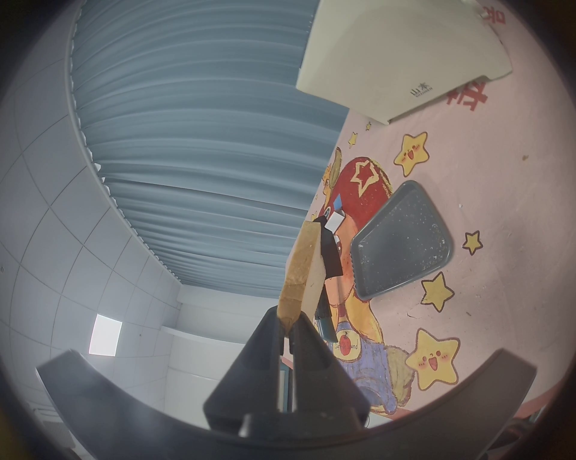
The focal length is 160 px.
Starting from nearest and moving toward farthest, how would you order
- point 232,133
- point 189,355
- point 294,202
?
point 232,133 → point 294,202 → point 189,355

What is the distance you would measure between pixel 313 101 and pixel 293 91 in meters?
0.121

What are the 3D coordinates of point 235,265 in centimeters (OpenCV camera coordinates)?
(-80.1, 54.9, 228.8)

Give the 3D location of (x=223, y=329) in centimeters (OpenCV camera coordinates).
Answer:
(-154.1, 237.2, 315.1)

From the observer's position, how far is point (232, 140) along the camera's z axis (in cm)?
86.1

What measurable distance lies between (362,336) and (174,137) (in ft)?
4.362

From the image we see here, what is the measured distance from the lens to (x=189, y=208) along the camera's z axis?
1339 mm

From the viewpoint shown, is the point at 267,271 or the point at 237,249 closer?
the point at 237,249

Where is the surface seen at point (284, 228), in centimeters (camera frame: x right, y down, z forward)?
(-3.6, -0.8, 152.8)

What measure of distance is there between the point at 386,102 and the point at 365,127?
0.137 metres

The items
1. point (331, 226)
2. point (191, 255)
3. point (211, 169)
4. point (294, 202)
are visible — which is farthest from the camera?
point (191, 255)

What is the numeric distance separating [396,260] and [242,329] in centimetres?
404.2

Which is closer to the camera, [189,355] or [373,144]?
[373,144]

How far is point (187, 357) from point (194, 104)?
179.94 inches

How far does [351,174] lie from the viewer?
0.323m

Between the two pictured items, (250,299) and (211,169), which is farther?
(250,299)

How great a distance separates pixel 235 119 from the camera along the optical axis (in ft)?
2.501

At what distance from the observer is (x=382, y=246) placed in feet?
0.640

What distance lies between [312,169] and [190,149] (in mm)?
864

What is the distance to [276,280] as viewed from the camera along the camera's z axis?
8.820ft

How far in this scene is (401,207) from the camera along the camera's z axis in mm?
164

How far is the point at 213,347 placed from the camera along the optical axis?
285.3 centimetres

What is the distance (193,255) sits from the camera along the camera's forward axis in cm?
211.6
